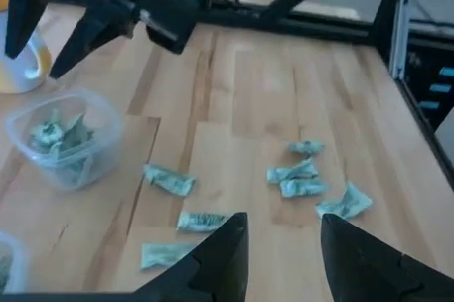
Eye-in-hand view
After swapping the positions of the handle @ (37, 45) and the pale green-and-white wrapper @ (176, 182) in an editor, which side of the handle is the pale green-and-white wrapper on, right or left?
A. right
B. left
B
With pixel x growing to the right, is the gripper's x-coordinate smaller or larger than the handle's in the camera image?
A. smaller
B. larger
B
